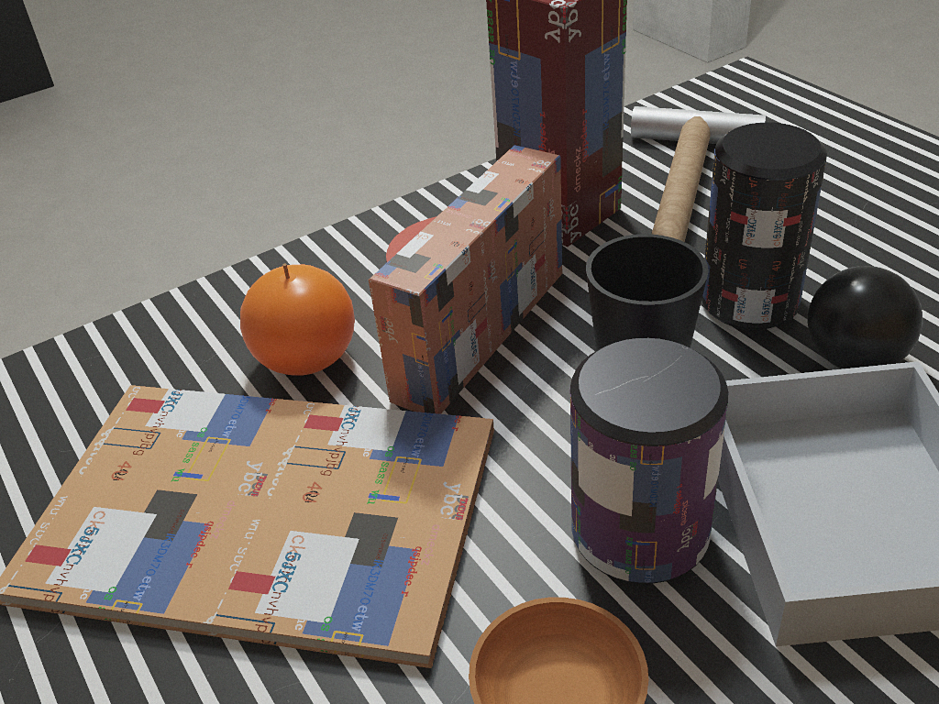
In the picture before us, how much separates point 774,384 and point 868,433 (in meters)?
0.06

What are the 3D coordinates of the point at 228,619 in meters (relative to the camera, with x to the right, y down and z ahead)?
(-0.122, 0.136, 0.503)

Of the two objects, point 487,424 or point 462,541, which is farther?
point 487,424

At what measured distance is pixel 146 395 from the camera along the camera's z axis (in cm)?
63.9

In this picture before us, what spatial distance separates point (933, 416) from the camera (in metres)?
0.55

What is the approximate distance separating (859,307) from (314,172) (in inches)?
81.44

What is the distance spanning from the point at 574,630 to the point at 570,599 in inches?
0.61

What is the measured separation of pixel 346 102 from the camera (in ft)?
9.18

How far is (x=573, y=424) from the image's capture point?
1.561 ft

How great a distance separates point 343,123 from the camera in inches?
106.37

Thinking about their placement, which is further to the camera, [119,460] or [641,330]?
[119,460]

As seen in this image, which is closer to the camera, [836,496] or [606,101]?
[836,496]

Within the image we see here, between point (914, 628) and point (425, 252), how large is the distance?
0.33 metres

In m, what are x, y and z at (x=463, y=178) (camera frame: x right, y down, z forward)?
(-0.005, -0.147, 0.839)

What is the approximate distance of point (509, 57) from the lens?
688 mm

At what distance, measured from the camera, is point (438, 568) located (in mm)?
517

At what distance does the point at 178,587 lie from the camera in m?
0.52
